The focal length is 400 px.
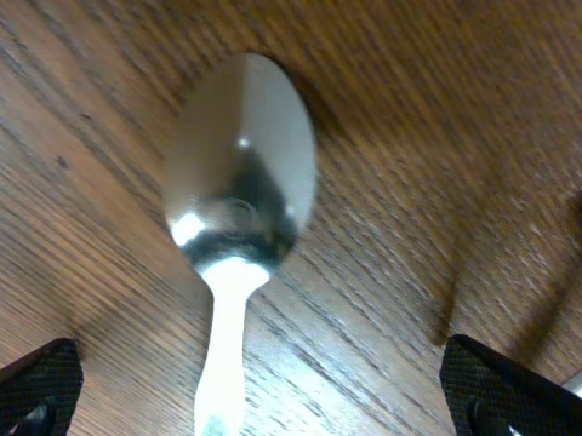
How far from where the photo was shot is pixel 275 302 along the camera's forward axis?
0.095 metres

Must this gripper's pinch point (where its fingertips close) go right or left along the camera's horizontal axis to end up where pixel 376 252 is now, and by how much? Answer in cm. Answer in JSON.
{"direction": "right", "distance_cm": 2.7}

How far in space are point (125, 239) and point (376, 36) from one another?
66mm

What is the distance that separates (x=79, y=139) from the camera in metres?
0.076

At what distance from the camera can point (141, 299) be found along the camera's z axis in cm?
9.2

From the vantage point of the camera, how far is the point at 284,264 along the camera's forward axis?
0.299ft

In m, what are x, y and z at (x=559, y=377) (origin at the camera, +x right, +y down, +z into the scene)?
(0.073, 0.043, 0.111)

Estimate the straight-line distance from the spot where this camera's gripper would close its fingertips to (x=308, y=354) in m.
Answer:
0.014

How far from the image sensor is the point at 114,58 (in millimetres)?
72

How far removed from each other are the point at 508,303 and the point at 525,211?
0.080ft

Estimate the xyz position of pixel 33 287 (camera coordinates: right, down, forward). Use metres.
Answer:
(-0.061, 0.016, 0.088)

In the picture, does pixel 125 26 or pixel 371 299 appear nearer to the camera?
pixel 125 26

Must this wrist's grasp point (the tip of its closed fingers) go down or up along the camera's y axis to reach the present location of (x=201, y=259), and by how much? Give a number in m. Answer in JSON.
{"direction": "up", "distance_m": 0.025}

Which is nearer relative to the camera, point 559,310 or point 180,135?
point 180,135

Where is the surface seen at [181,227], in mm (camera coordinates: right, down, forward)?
(-23, 2, 81)

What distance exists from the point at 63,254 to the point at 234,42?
60 millimetres

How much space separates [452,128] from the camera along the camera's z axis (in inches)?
3.24

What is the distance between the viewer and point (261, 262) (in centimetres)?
8.2

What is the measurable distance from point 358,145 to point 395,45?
2.0 cm

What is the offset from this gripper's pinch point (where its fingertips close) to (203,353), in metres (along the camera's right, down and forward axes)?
(-0.015, 0.001, 0.004)

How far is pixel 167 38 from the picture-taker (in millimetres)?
71

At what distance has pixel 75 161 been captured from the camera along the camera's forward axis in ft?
0.256

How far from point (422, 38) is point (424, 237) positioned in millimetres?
42

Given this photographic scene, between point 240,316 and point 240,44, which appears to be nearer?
point 240,44
